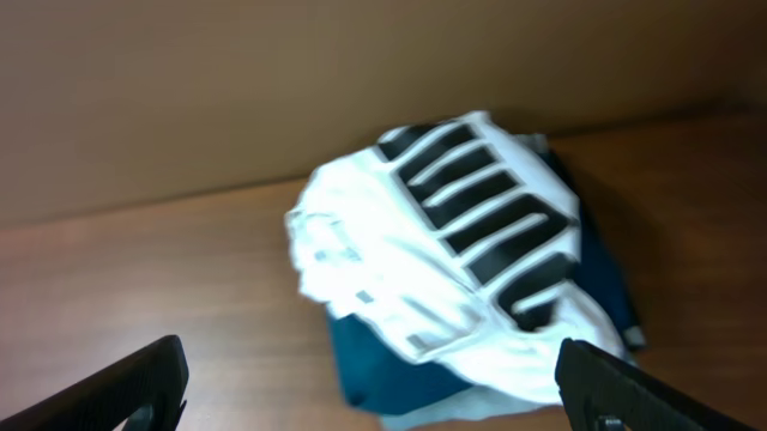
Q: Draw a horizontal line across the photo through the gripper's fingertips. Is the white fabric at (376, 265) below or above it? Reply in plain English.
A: The white fabric at (376, 265) appears above the gripper's fingertips in the photo.
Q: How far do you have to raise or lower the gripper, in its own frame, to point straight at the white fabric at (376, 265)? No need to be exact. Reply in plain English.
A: The up/down offset of the white fabric at (376, 265) from the tool axis, in the gripper's frame, is 0.10 m down.
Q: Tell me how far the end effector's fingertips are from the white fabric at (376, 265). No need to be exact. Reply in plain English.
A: Right now, the white fabric at (376, 265) is 0.23 m from the gripper tips.
